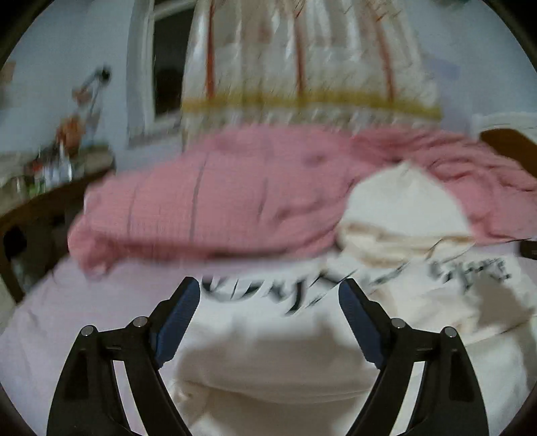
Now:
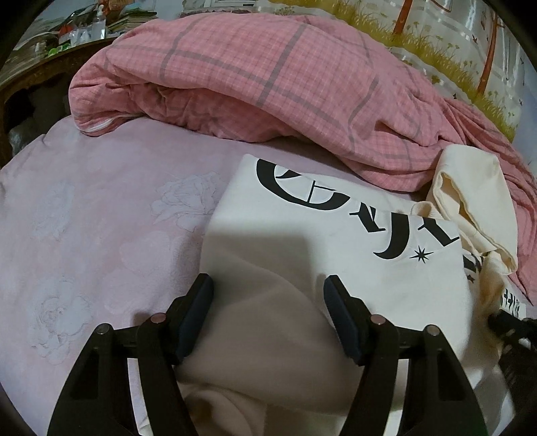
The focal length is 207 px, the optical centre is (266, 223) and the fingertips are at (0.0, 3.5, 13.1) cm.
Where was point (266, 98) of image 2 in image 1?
[193, 236]
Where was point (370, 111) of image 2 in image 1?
[269, 209]
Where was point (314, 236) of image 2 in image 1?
[239, 321]
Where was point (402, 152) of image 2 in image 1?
[310, 224]
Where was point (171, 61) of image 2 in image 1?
[131, 227]
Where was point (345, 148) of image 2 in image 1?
[257, 249]
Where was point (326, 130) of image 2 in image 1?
[238, 243]
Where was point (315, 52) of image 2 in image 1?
[213, 188]
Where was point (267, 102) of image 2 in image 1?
[195, 239]
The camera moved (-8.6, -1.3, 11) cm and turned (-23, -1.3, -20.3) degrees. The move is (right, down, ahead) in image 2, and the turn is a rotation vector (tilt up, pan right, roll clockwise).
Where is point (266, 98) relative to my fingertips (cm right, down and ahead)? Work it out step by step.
In image 1: (193, 236)
Lens distortion: too large to triangulate
Depth by eye ≈ 17.5 cm
Right of the camera ≈ -0.1 cm
Down from the camera ≈ -12.2 cm
From the fingertips = (right, down, depth) - fingertips = (-0.1, -12.2, 17.5) - (0.0, 3.5, 13.1) = (-0.1, -15.7, 4.4) cm
If I closed now, would that point be between the fingertips? no
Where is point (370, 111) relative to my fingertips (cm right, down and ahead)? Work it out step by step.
In image 1: (269, 209)
Lens distortion: too large to triangulate
Depth by eye ≈ 20.5 cm
Right of the camera ≈ 12.9 cm
Down from the camera ≈ -14.0 cm
From the fingertips = (right, down, depth) - fingertips = (12.9, -14.0, 20.5) - (0.0, 3.5, 13.1) = (12.9, -17.5, 7.4) cm
If I closed now, would that point be between the fingertips? no
